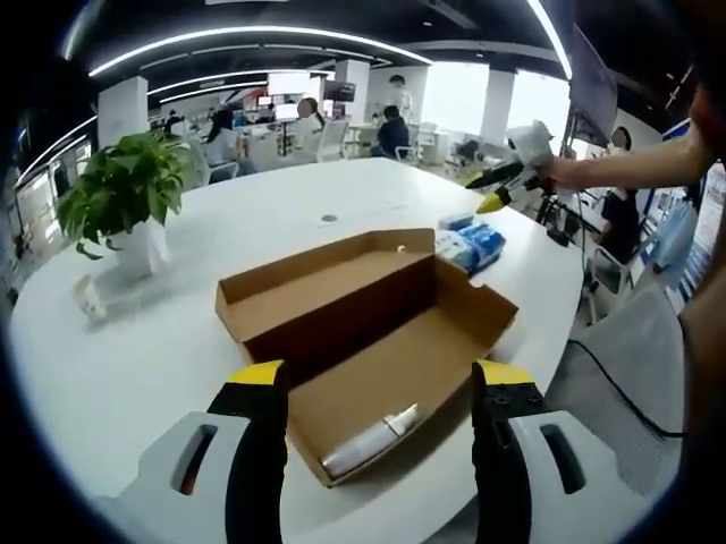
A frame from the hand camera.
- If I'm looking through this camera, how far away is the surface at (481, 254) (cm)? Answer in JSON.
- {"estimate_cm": 46.3}
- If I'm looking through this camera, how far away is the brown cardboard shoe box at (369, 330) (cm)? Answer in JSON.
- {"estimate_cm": 32.6}
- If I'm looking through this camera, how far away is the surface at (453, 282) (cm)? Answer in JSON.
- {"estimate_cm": 34.3}
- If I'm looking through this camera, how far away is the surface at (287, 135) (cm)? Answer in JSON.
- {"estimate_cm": 240.2}
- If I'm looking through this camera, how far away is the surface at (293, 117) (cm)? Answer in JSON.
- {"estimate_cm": 282.0}
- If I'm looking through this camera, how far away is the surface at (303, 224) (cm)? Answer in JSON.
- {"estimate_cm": 57.4}
